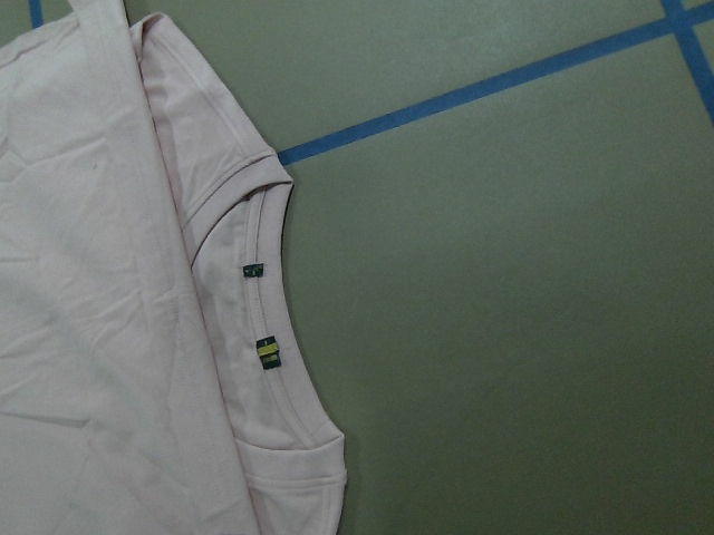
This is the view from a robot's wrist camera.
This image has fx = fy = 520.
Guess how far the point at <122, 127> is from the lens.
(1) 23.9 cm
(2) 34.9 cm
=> (2) 34.9 cm
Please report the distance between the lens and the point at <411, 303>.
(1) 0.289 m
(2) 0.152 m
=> (1) 0.289 m
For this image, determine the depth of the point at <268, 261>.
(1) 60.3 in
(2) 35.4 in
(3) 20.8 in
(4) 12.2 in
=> (4) 12.2 in
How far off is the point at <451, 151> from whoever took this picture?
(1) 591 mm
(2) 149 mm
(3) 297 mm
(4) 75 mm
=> (3) 297 mm
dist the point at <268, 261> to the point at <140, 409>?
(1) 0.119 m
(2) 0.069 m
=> (1) 0.119 m
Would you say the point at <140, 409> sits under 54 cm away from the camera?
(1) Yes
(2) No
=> (1) Yes
